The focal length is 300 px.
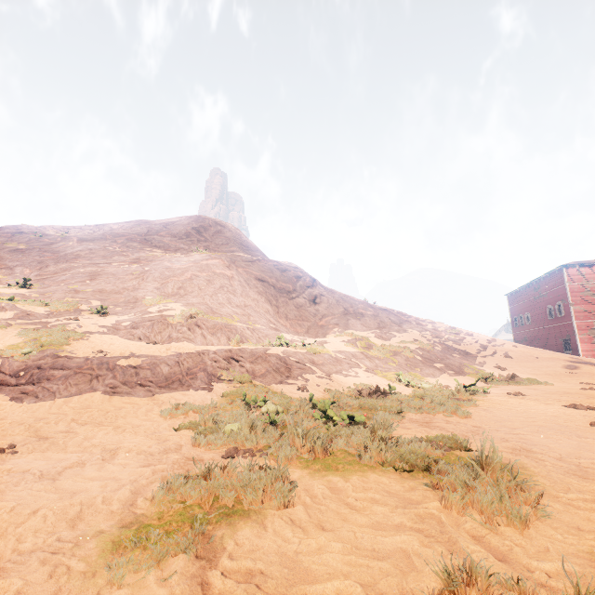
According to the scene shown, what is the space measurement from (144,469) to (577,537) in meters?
4.13

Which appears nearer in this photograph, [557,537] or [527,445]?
[557,537]

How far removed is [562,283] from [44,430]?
4338 centimetres

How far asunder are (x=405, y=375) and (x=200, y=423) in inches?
423

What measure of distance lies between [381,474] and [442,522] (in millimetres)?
1030

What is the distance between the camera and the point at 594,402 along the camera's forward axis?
8.67 meters

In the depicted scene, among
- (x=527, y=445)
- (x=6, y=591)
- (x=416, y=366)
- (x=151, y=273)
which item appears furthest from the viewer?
(x=151, y=273)

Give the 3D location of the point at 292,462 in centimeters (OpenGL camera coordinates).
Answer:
(-6, -210, -378)

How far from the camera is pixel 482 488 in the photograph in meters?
2.75

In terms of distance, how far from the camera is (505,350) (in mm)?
21234

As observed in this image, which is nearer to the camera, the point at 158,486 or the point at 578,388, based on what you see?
the point at 158,486

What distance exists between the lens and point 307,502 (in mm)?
2764

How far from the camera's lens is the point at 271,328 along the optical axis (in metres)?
17.1

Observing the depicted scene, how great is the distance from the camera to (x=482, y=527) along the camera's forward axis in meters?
2.29

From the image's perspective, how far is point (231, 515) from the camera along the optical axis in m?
2.53

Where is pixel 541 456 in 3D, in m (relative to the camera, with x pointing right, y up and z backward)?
(3.21, -2.09, -3.92)

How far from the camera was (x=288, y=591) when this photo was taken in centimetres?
172

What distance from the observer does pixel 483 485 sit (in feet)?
9.52

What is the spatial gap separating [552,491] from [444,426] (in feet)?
9.70

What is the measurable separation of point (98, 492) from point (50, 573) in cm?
123

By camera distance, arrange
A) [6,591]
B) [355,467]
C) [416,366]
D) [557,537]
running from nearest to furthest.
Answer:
1. [6,591]
2. [557,537]
3. [355,467]
4. [416,366]

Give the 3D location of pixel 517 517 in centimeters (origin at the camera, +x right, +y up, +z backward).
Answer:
(171, -171, -231)

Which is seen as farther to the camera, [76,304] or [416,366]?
[416,366]
